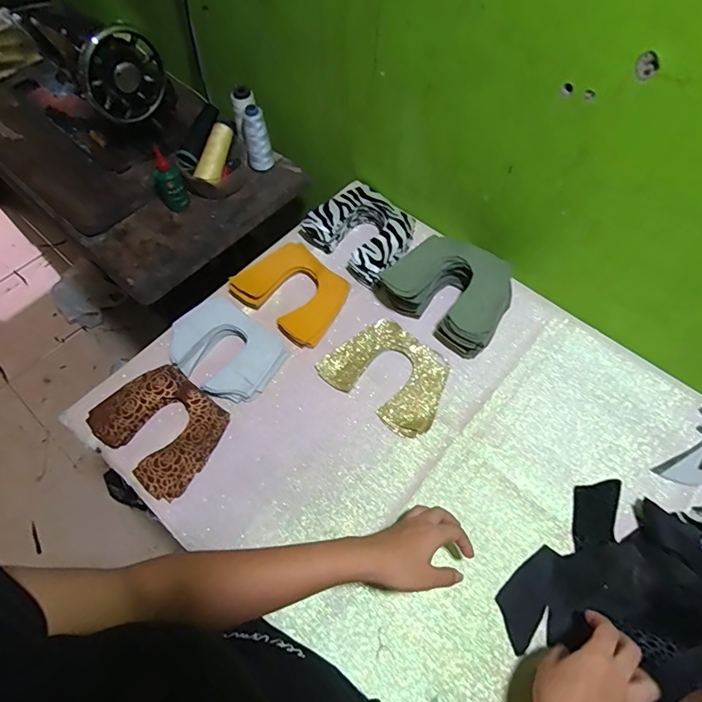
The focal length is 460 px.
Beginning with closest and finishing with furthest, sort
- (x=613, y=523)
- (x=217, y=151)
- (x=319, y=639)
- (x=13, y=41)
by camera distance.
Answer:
(x=319, y=639)
(x=613, y=523)
(x=217, y=151)
(x=13, y=41)

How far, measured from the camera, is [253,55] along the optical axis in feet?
2.786

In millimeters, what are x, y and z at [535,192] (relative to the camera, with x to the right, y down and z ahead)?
(244, -209, 608)

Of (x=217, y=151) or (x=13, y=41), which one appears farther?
(x=13, y=41)

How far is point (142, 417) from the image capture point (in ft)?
2.019

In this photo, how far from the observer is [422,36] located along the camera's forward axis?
0.592m

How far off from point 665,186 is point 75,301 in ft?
5.461

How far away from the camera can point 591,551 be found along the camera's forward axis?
0.530m

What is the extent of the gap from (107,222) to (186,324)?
0.342m

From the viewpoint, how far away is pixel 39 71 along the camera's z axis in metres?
1.015

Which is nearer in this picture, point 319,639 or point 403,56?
point 319,639

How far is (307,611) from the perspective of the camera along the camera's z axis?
51.5 cm

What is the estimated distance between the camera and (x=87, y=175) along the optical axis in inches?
33.16

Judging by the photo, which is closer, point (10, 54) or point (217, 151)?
point (217, 151)

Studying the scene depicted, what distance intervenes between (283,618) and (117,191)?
0.756 meters

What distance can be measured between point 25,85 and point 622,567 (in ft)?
4.614

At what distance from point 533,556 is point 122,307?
1.489 metres

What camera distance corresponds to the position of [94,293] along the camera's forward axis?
153.9cm

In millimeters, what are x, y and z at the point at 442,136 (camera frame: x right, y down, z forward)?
(133, -312, 669)

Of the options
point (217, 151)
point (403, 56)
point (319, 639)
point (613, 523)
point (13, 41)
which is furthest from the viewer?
point (13, 41)

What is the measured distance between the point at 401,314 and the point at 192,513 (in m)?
0.408

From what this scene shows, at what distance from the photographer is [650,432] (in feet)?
2.016

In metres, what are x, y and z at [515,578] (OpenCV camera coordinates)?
(0.190, 0.263, 0.529)
